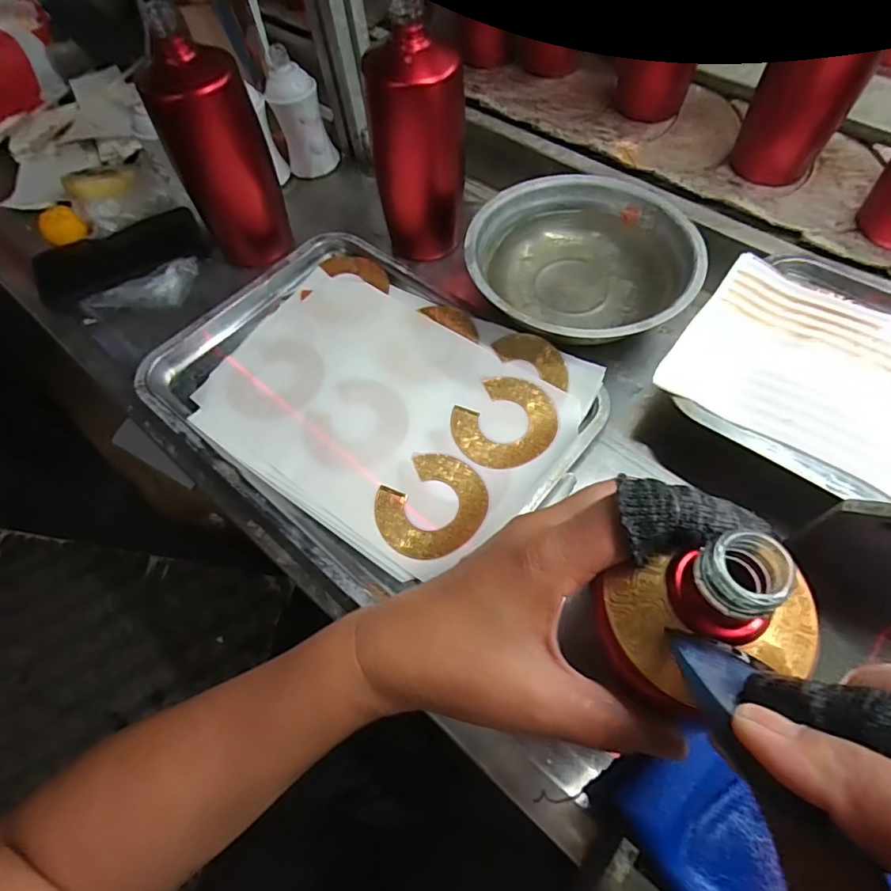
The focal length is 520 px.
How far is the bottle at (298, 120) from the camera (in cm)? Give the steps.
Edge pixels: (275, 44), (319, 177)
Actual size ≈ 15.4 cm
Size in pixels = √((319 - 275)² + (177 - 44)²) = 140 px
Depth = focal length · actual size / size in pixels = 520 · 15.4 / 140 = 57.2 cm
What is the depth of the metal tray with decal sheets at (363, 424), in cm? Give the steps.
Edge pixels: (284, 569), (577, 357)
Actual size ≈ 30.4 cm
Size in pixels = √((577 - 284)² + (569 - 357)²) = 362 px
Depth = focal length · actual size / size in pixels = 520 · 30.4 / 362 = 43.7 cm
